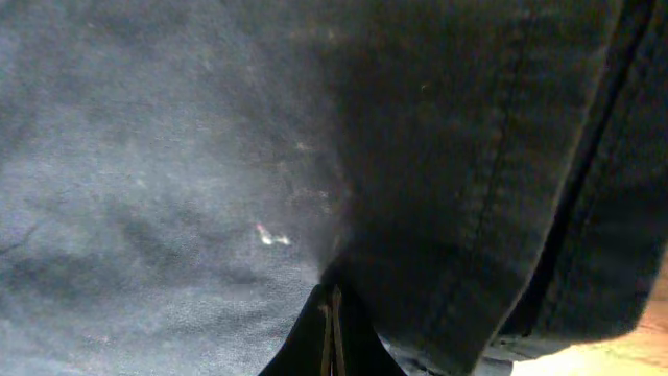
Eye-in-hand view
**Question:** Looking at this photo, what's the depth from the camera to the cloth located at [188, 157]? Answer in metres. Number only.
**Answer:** 0.096

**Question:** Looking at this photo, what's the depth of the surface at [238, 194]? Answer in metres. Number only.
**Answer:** 0.093

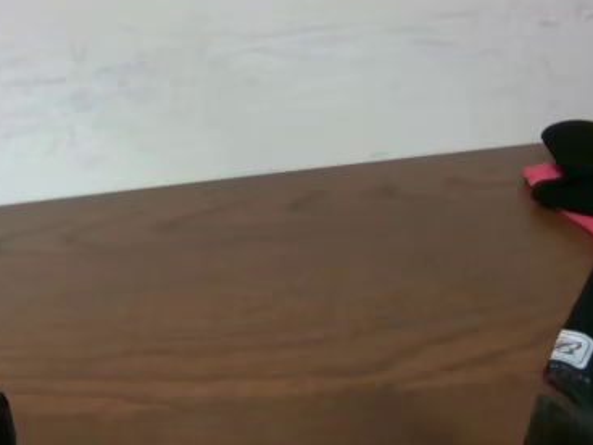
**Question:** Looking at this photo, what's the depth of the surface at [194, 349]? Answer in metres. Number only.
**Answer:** 0.366

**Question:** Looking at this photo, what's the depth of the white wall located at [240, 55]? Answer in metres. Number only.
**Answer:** 0.558

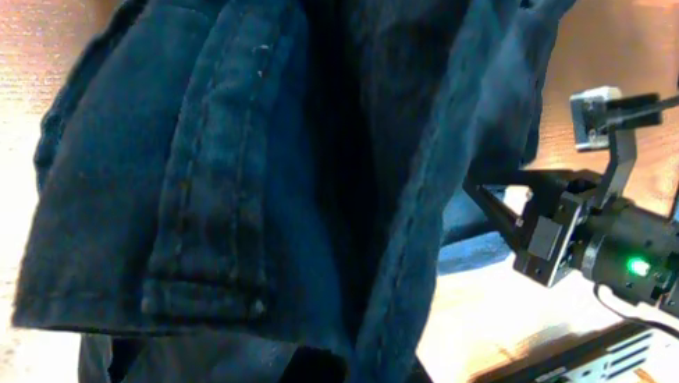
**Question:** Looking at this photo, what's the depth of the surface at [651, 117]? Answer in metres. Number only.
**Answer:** 0.280

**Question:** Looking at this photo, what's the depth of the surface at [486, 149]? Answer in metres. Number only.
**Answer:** 0.368

